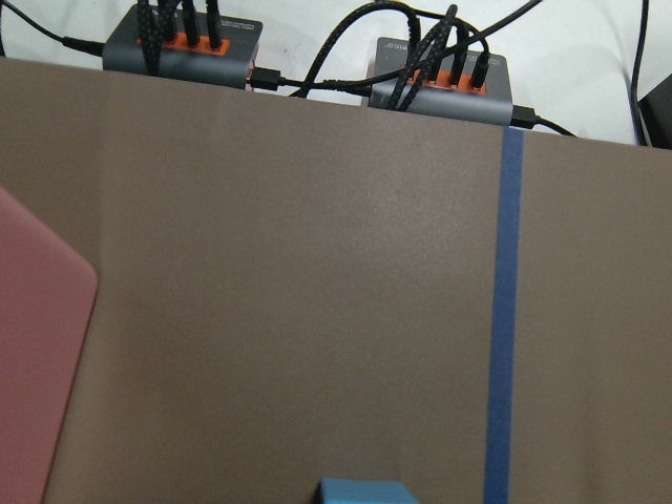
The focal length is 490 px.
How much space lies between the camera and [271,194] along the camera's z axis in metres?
0.22

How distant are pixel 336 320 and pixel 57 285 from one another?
104mm

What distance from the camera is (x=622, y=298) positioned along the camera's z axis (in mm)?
216

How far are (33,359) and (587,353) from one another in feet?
0.69

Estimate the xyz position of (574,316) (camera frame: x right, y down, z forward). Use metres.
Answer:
(0.104, 0.029, 0.212)

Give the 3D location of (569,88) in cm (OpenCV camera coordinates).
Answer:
(17.6, -12.2, 36.7)

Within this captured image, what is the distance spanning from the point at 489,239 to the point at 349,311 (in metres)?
0.07

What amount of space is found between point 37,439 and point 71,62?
0.28 m

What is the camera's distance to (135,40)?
0.32 metres

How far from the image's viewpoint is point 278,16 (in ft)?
1.20

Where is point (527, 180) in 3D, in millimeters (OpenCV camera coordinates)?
(89, -33, 228)

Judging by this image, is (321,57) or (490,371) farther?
(321,57)

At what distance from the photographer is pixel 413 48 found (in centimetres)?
30.7

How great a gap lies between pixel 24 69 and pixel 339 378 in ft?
0.66

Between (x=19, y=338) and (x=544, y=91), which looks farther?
(x=544, y=91)

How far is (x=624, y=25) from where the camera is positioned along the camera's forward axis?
38.6 cm

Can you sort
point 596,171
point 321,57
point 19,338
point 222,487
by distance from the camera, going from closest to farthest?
point 19,338 → point 222,487 → point 596,171 → point 321,57

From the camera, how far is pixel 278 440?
0.624 ft

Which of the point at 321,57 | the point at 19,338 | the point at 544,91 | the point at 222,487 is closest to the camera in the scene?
the point at 19,338

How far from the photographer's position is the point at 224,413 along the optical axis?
19.1 centimetres

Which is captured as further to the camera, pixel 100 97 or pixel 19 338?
pixel 100 97

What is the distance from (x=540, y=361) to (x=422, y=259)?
0.07 metres

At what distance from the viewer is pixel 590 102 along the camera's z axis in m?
0.36
